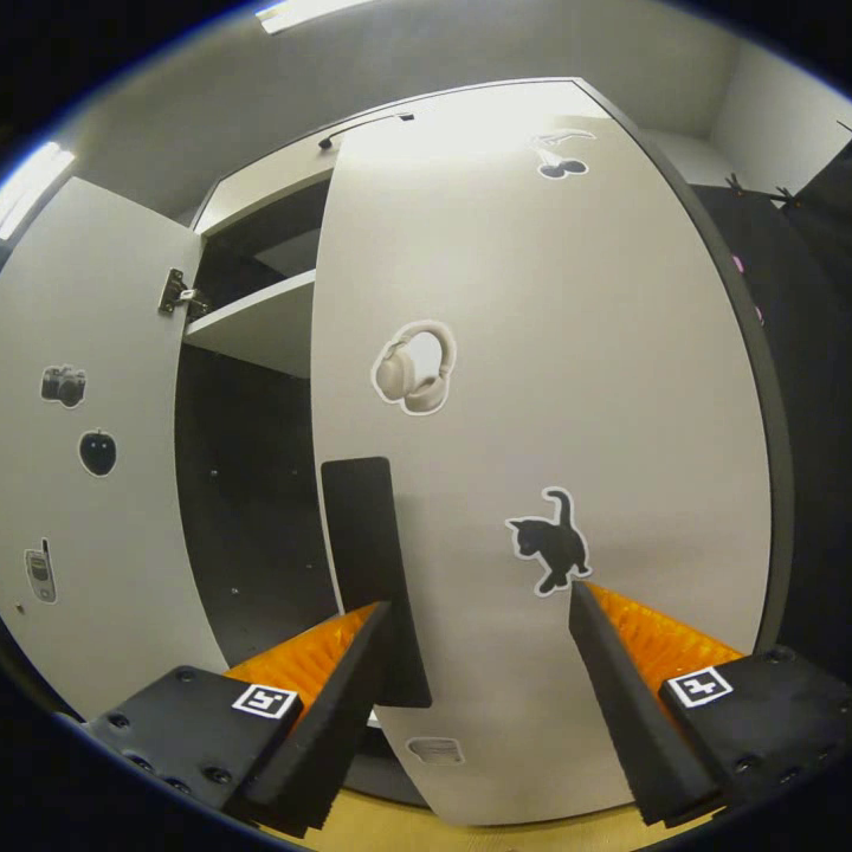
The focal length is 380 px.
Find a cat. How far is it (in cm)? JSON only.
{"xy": [550, 539], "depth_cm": 17.8}
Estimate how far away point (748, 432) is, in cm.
16.5
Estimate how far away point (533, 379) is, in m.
0.189
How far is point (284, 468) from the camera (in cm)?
51.8
